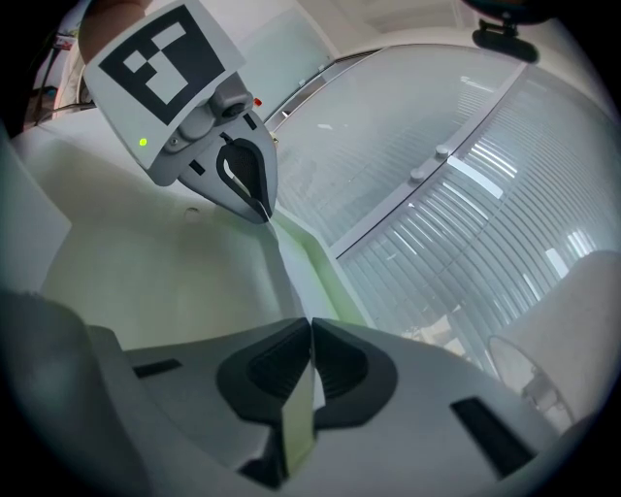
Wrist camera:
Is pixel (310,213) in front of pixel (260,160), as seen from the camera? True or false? false
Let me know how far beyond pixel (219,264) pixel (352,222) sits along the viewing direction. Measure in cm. about 20.1 cm
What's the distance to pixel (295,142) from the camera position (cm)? about 65.2 cm
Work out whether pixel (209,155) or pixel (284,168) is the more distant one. pixel (284,168)
